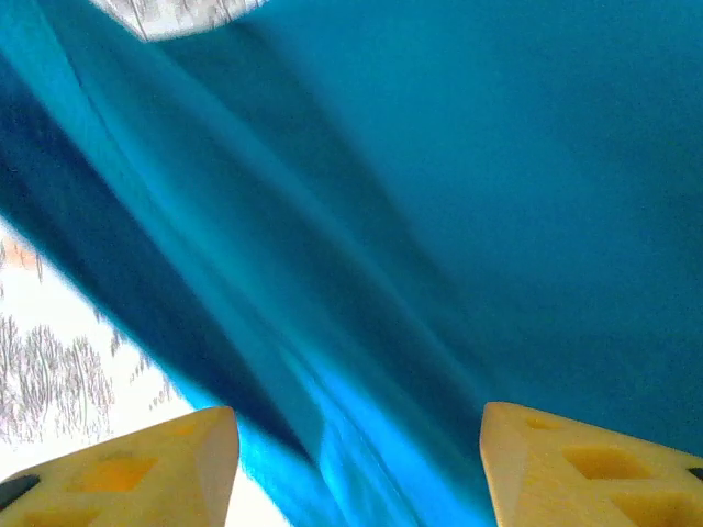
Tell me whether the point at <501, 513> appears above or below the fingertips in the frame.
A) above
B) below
B
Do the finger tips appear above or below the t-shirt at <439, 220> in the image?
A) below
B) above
A
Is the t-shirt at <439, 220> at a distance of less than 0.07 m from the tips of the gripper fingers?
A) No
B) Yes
A
